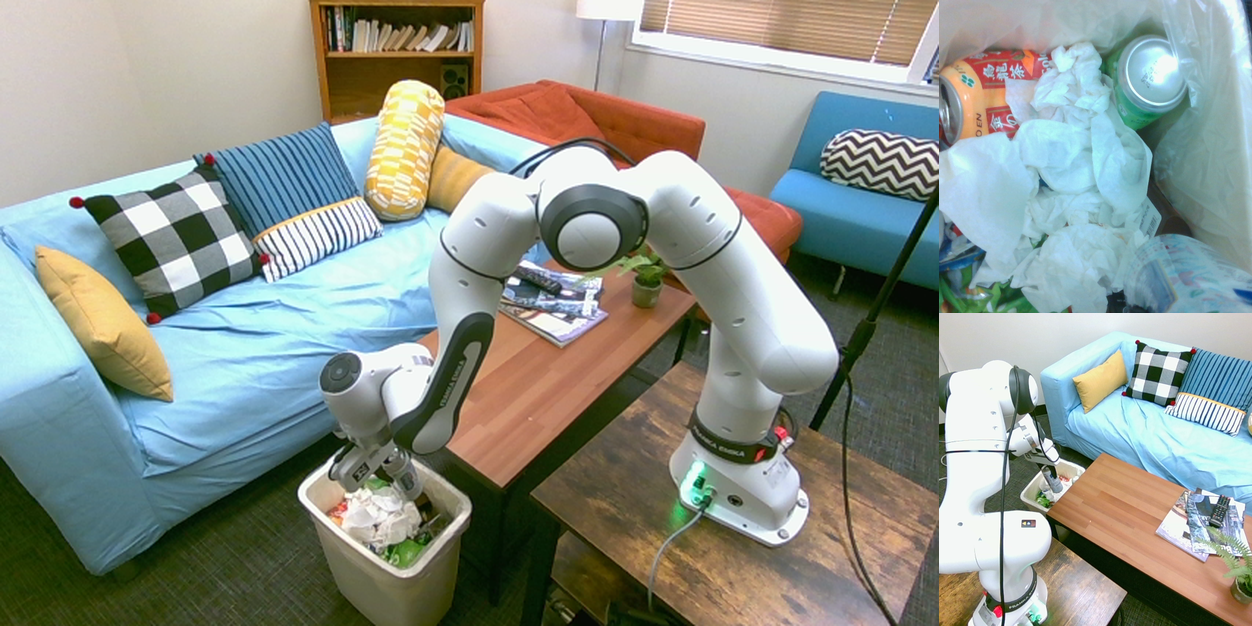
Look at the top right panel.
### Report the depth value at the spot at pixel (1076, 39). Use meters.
roughly 0.34 meters

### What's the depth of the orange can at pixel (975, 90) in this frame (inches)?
roughly 13 inches

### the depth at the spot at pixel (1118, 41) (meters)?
roughly 0.35 meters

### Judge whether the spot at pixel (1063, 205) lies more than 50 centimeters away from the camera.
no

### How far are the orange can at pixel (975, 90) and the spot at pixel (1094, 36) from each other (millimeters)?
roughly 110 millimeters

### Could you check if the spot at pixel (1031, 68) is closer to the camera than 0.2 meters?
no

